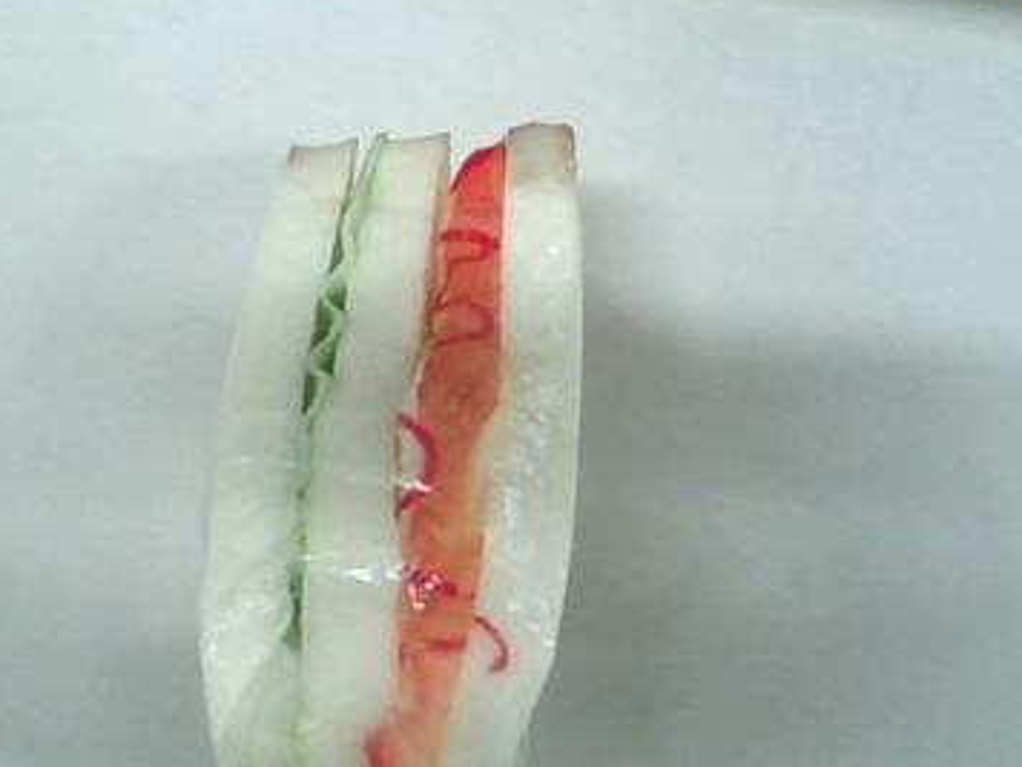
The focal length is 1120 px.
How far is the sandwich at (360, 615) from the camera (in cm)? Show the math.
Real size ≈ 4.5 cm
Edge pixels: (203, 604), (558, 630)
Size in the image = √((558 − 203)² + (630 − 604)²) = 356 px
Distance = focal length × real size / size in the image = 1120 × 4.5 / 356 = 14.2 cm
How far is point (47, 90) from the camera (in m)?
0.220
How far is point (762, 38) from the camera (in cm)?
21.5
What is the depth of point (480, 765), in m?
0.133
